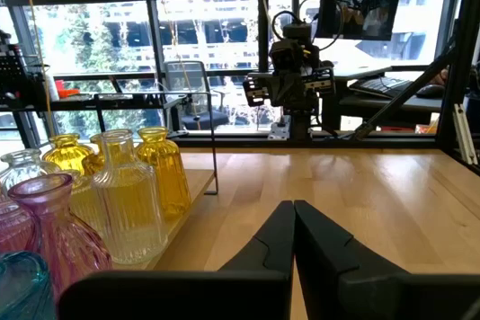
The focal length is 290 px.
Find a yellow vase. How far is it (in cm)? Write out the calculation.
Position in the image: (156, 150)
Endpoints: (147, 127), (184, 212)
Size in the image = √((184 - 147)² + (212 - 127)²) = 93 px
Real size ≈ 11.3 cm
Depth = focal length · real size / size in the image = 290 · 11.3 / 93 = 35.2 cm
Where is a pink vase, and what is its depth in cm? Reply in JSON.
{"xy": [73, 249], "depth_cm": 21.4}
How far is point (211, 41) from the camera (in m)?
2.649
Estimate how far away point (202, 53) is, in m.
2.683
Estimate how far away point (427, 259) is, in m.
0.341
